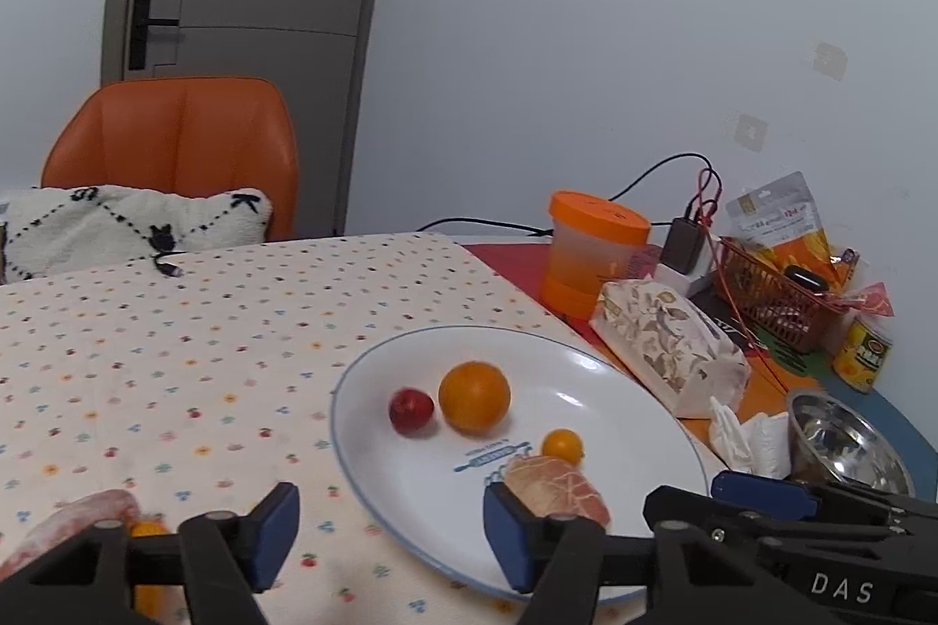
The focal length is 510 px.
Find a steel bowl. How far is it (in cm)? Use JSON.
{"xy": [823, 429], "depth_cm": 31.6}
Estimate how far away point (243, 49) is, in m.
1.338
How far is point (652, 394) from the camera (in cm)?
36.9
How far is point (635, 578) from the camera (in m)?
0.089
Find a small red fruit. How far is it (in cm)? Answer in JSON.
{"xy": [412, 407], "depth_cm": 27.6}
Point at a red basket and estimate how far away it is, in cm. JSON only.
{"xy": [789, 312], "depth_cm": 53.1}
